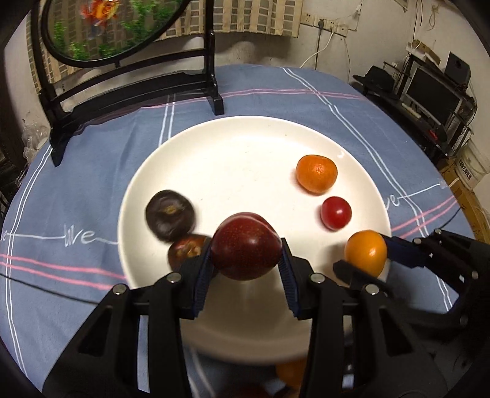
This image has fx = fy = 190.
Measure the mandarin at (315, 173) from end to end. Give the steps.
Real size ≈ 4.1 cm
Opposite edges: (309, 193), (322, 155)
Size in the image = √((322 − 309)² + (193 − 155)²) = 40 px
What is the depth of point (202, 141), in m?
0.212
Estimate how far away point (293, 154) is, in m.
0.224
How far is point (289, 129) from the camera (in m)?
0.227
